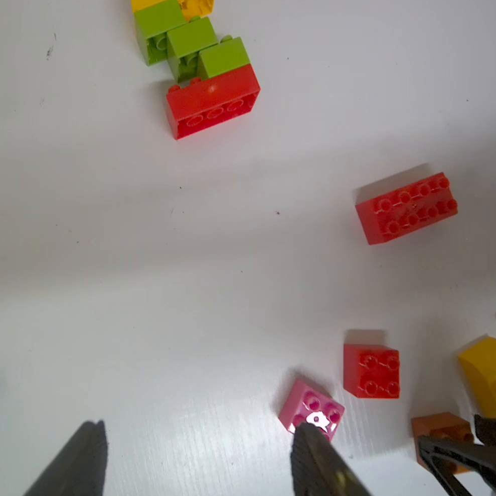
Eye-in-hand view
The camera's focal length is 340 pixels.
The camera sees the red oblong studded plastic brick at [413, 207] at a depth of 252mm.
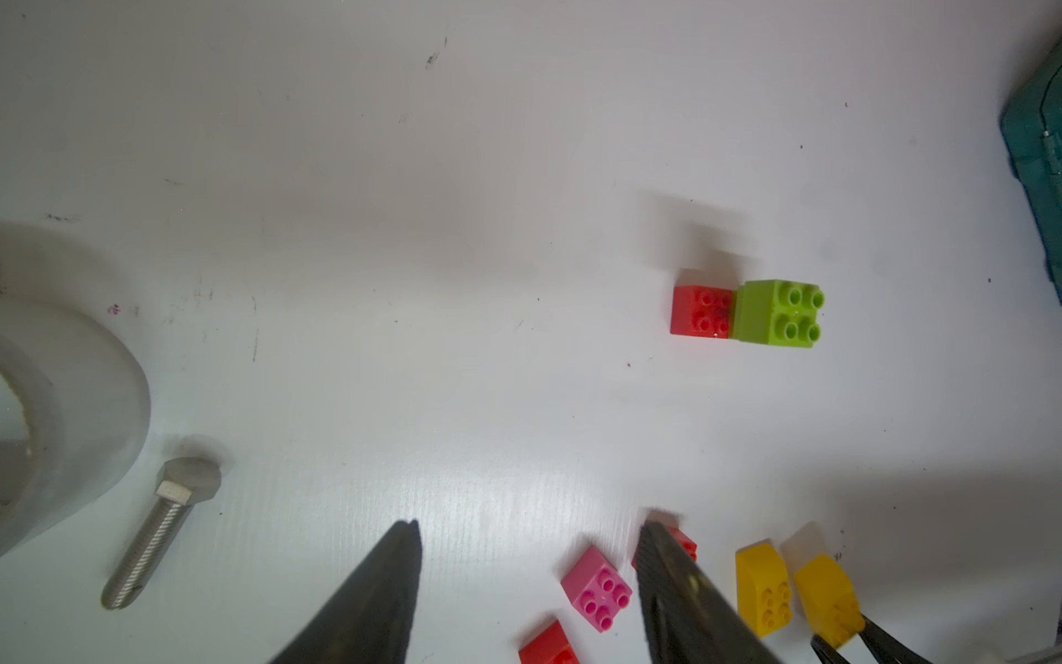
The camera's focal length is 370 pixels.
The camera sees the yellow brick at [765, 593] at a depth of 275mm.
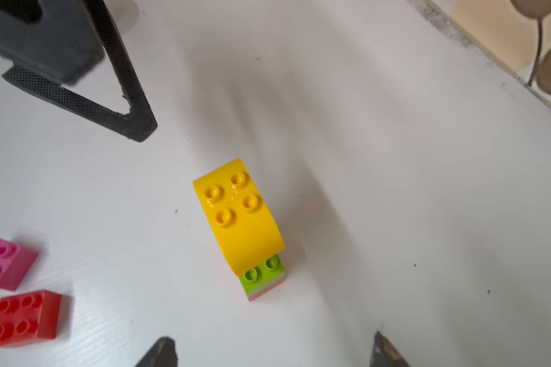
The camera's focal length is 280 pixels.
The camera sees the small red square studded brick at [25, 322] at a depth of 204mm.
